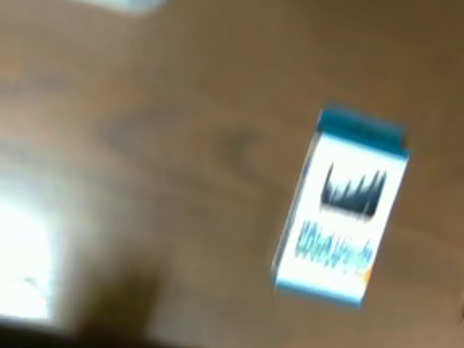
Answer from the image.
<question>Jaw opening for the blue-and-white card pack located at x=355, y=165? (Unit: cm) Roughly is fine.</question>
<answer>8 centimeters</answer>
